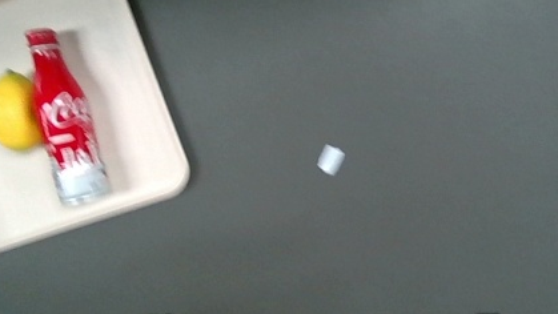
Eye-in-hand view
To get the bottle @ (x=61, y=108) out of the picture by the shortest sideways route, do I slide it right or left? left
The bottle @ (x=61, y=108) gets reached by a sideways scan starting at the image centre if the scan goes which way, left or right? left
